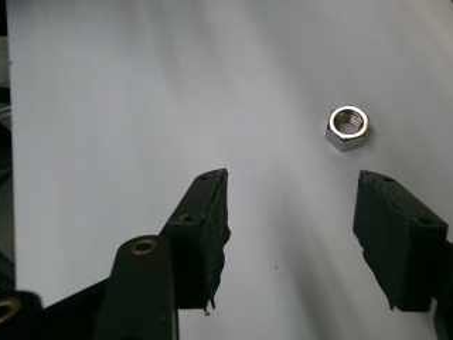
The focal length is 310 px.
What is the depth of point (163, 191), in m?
0.174
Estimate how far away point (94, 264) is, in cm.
16.2
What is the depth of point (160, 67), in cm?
21.1
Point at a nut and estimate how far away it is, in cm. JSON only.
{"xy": [346, 140], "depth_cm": 16.1}
